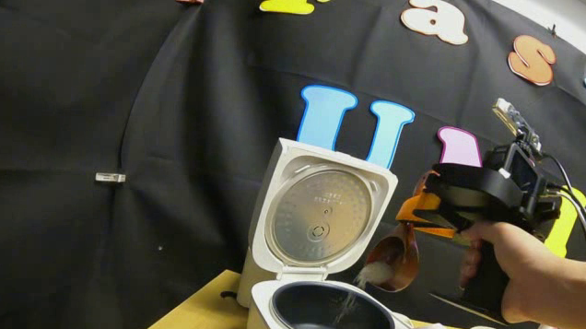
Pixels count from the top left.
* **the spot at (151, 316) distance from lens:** 78.3 cm
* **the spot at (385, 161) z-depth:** 80.8 cm
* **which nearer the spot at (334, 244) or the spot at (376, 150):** The spot at (334, 244)
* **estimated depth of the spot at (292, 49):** 84.9 cm
